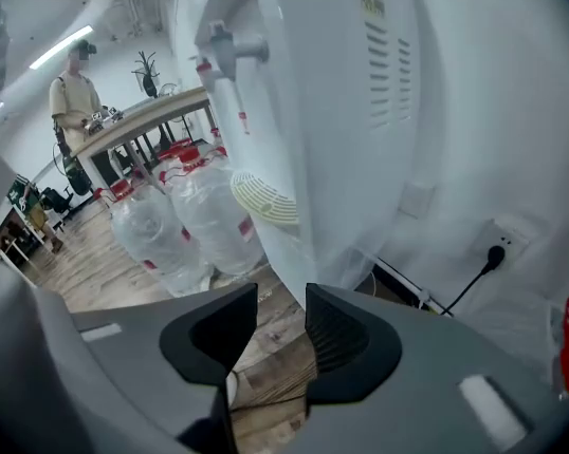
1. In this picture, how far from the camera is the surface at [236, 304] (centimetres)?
7.7 cm.
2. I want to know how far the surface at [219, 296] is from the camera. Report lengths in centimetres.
7.6 cm.
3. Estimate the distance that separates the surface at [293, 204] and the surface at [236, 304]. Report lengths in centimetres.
15.9 cm.
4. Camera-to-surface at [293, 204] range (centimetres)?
21.4 cm.
